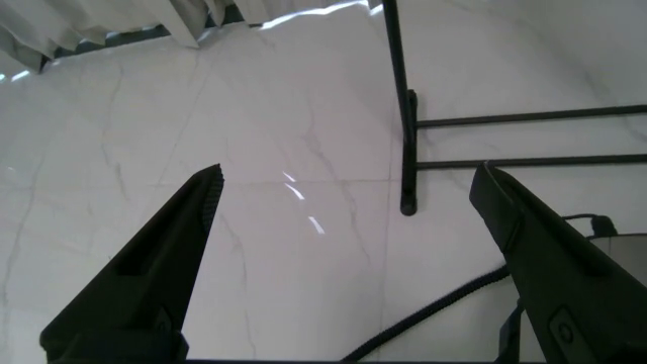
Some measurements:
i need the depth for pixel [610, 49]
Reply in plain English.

The estimated depth of pixel [610, 49] from the camera is 35.9 inches.

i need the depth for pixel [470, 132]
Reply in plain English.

The estimated depth of pixel [470, 132] from the camera is 35.4 inches.

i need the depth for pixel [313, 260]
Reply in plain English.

The estimated depth of pixel [313, 260] from the camera is 33.4 inches.

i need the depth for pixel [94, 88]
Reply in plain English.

The estimated depth of pixel [94, 88] from the camera is 63.4 inches.

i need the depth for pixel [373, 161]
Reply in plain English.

The estimated depth of pixel [373, 161] from the camera is 37.3 inches.

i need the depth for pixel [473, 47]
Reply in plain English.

The estimated depth of pixel [473, 47] from the camera is 41.6 inches.

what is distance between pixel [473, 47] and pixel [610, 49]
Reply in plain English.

A string stretched from pixel [473, 47] to pixel [610, 49] would measure 13.9 inches.

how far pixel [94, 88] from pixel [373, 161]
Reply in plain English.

Pixel [94, 88] and pixel [373, 161] are 58.4 inches apart.

